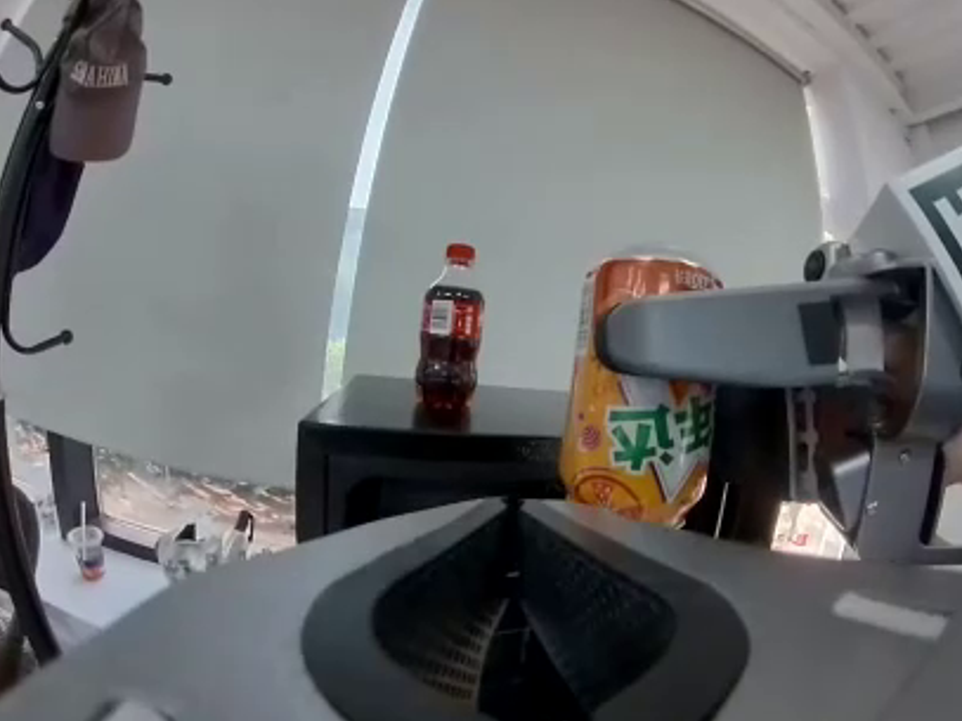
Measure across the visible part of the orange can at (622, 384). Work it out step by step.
True size ≈ 5.9 cm
Opposite edges: (572, 378), (713, 395)
Size in pixels = √((713 − 572)² + (395 − 378)²) = 142 px
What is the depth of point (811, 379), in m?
0.094
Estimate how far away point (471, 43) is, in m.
0.834
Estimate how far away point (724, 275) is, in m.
1.041
